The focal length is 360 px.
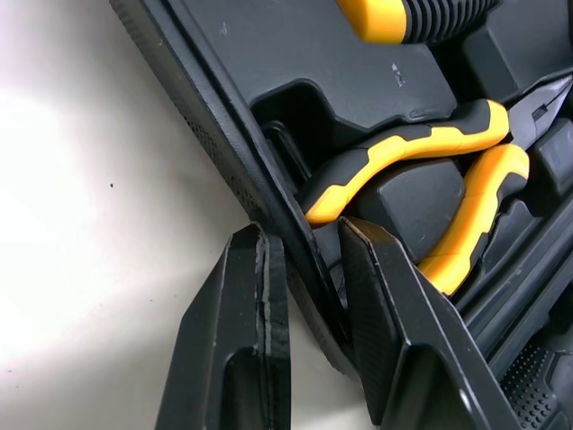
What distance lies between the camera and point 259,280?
0.07 metres

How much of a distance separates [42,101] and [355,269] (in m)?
0.10

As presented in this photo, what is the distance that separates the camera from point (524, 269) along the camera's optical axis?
123 mm

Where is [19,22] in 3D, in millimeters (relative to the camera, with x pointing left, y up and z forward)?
(76, 55, 99)

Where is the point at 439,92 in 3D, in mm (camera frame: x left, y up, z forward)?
(-54, 43, 124)

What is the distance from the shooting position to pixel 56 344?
8.9 cm

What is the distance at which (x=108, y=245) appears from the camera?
97mm

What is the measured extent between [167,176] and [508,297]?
4.66 inches

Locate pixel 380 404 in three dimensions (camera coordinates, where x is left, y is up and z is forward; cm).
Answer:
(-1.8, -3.5, 6.5)

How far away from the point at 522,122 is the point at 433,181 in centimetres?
5.3

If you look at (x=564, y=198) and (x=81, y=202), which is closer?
(x=81, y=202)

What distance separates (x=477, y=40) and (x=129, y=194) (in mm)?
139

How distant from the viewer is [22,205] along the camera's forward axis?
3.65 inches

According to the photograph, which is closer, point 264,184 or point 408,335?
point 408,335

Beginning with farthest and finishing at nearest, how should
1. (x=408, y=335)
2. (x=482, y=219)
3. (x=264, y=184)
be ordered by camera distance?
(x=482, y=219) → (x=264, y=184) → (x=408, y=335)

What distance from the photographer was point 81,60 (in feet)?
0.34

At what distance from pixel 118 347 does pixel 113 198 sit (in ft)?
0.13

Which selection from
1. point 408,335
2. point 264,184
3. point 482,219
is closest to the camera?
point 408,335

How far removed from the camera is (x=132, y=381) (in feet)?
0.31

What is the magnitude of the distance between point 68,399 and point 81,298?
2.5cm

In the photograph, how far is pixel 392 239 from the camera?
0.252 feet

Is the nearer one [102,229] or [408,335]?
[408,335]

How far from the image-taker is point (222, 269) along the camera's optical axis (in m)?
0.07
